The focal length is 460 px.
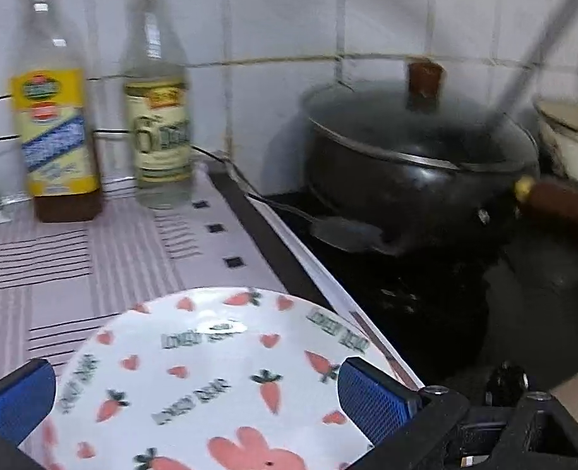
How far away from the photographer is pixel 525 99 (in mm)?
770

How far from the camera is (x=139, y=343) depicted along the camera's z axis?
0.953ft

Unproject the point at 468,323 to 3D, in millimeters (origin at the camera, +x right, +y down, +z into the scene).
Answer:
(180, 83, 438)

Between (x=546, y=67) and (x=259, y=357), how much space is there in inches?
31.13

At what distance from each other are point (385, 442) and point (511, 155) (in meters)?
0.38

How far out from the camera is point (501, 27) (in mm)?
669

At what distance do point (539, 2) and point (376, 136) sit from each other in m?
0.57

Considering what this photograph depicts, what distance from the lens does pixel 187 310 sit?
1.025ft

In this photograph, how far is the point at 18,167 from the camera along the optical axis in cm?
46.8

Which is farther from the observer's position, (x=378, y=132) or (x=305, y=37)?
(x=305, y=37)

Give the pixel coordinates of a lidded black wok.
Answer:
[418,161]

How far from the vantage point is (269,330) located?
0.32 m

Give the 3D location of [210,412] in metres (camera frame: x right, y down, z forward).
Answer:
(-0.044, 0.105, 0.264)

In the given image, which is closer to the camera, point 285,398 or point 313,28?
point 285,398

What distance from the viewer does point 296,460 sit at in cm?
24.2

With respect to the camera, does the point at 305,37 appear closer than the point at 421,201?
No

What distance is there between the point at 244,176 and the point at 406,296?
0.768ft

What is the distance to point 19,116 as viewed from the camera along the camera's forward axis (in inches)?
15.32
